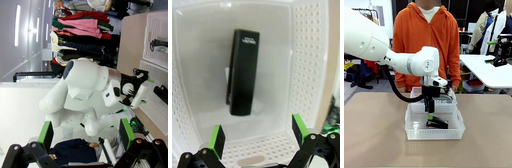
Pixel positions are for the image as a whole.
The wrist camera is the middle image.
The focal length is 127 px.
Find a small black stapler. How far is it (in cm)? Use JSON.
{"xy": [243, 71], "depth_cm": 15.2}
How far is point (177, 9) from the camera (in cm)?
13.6
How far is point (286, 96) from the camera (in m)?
0.239
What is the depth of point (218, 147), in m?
0.115
